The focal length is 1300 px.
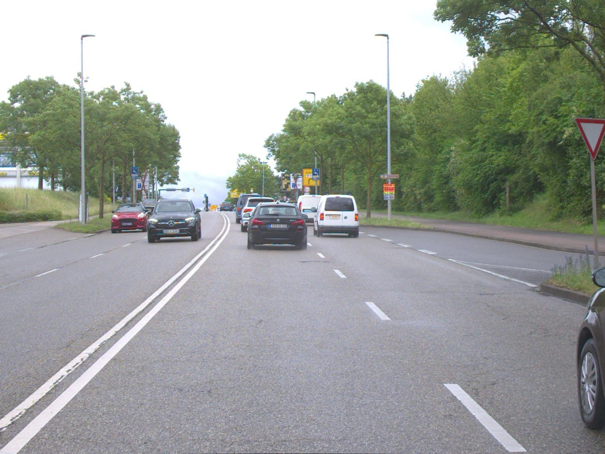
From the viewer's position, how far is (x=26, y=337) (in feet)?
49.2

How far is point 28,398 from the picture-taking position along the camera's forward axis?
1024 centimetres

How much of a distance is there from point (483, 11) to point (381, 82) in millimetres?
54059

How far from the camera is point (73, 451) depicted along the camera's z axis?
317 inches

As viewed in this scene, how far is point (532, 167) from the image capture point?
6301 centimetres

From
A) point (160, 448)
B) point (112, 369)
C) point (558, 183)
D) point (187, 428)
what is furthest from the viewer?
point (558, 183)

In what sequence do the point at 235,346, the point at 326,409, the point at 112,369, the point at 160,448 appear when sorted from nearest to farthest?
the point at 160,448 → the point at 326,409 → the point at 112,369 → the point at 235,346

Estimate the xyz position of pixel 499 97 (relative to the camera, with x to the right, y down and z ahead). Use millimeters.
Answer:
(10379, -6777, 68282)

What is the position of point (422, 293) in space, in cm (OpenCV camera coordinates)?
(205, 112, 2225)

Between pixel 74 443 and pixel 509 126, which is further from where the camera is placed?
pixel 509 126

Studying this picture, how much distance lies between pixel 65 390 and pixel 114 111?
6388 cm

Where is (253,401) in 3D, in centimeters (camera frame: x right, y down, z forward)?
(-38, 136, 1016)

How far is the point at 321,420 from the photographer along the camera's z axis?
30.2ft

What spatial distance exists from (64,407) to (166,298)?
424 inches

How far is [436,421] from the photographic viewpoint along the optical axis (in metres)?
9.27

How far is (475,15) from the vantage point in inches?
856

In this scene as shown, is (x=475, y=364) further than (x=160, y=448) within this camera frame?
Yes

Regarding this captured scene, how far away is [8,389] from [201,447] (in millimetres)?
3317

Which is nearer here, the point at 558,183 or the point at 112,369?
the point at 112,369

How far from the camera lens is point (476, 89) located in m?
73.3

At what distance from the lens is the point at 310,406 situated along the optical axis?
981cm

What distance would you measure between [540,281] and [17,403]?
16608 millimetres

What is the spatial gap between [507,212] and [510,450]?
195 ft
